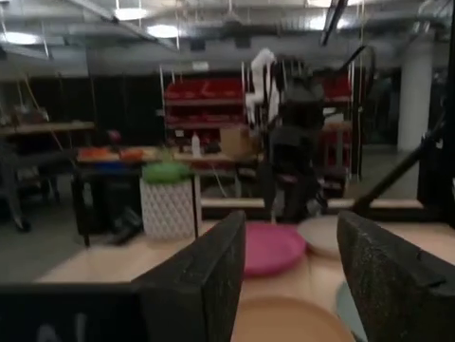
Left of the end effector or right of it, where's the light turquoise plate at (348, 314)?
Answer: right
Robot, how far up or down in your own frame do you need to shift to line up with the light turquoise plate at (348, 314)? [inches] No need to be exact.
Answer: 10 inches down
Give the along-axis distance from the fingertip plane to the light turquoise plate at (348, 314). [inches] No need to be exact.
Answer: 9 inches
